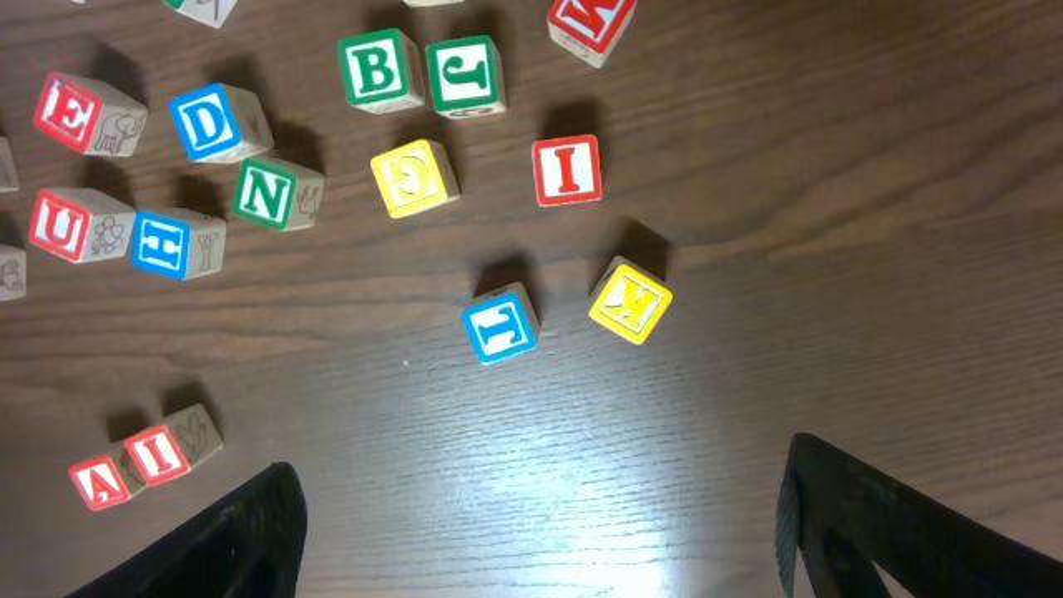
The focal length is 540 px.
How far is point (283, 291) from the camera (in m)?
0.306
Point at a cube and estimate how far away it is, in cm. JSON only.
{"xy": [90, 117], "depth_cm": 26.4}
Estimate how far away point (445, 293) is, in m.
0.298
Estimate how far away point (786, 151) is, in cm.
26.7
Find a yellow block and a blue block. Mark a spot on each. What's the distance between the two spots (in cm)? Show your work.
Yellow block: pixel (633, 301), depth: about 25.8 cm
Blue block: pixel (500, 329), depth: about 26.7 cm
Difference across the image: about 6.5 cm
Depth difference = 26.7 - 25.8 = 0.9 cm
Total distance = sqrt(difference across the image^2 + depth difference^2) = sqrt(6.5^2 + 0.9^2) = 6.6 cm
